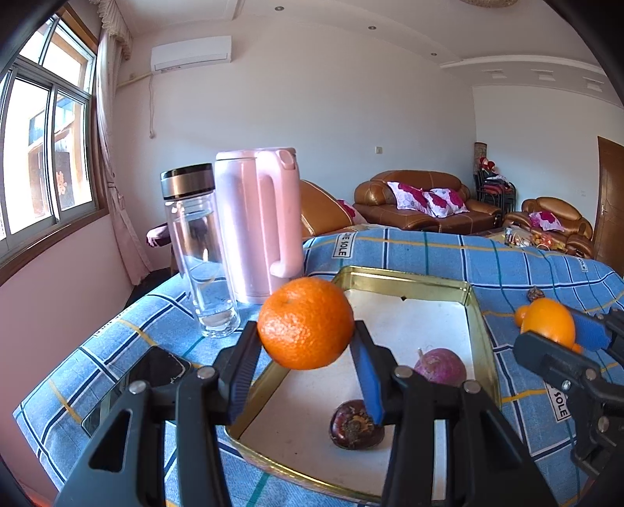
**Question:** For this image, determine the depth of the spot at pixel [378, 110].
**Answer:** 2.39 m.

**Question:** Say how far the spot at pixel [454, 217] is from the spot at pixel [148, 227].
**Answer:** 3.31 m.

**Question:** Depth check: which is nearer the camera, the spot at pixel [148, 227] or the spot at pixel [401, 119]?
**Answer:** The spot at pixel [148, 227].

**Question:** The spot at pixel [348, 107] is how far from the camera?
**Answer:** 2.27 m.

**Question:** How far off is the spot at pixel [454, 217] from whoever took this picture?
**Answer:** 2.31 m.

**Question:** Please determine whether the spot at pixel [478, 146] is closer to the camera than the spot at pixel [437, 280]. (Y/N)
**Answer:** N.

